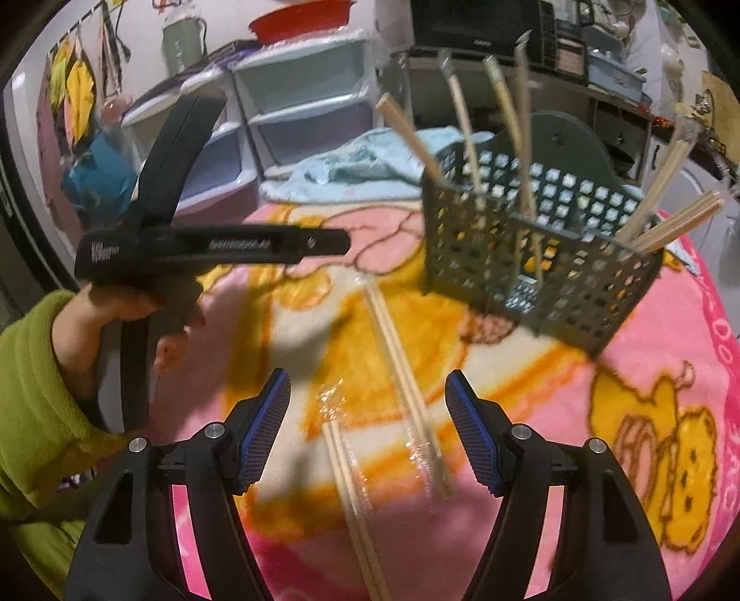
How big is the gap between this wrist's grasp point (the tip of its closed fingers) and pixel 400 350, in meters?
0.086

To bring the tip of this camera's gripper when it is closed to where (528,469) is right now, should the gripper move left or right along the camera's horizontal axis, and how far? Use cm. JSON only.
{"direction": "right", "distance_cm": 4.1}

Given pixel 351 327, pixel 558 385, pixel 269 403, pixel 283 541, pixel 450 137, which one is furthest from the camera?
pixel 450 137

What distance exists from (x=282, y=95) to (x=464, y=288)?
650 millimetres

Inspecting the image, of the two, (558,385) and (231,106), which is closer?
(558,385)

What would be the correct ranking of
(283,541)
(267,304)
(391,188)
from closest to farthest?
(283,541), (267,304), (391,188)

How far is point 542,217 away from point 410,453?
0.215 meters

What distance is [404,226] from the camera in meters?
0.331

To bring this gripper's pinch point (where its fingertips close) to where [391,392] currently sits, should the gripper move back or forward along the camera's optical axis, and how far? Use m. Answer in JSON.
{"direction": "forward", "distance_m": 0.063}

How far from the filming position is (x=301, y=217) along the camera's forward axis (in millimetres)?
381

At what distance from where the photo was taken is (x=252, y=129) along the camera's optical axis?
60.3cm

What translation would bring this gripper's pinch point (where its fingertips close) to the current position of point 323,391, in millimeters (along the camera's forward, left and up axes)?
(70, 33, -28)

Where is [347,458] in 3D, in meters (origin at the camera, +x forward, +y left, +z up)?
(0.162, 0.013, -0.099)

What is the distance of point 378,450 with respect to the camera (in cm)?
16.5

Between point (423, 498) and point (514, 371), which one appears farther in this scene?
point (514, 371)

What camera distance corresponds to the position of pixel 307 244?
0.156 metres

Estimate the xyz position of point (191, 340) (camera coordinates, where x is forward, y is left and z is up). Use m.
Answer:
(0.251, 0.181, -0.038)

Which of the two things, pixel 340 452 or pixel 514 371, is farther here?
pixel 514 371

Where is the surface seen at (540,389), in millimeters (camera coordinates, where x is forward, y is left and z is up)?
(174, -128, -63)

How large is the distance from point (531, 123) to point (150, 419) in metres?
0.409

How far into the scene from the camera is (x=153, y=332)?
14.2cm

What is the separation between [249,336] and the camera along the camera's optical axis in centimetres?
24.5

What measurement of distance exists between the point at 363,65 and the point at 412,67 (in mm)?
136

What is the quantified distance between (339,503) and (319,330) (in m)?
0.142

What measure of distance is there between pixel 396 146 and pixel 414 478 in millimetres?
492

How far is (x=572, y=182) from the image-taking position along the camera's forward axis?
16.8 centimetres

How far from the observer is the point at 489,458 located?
68 millimetres
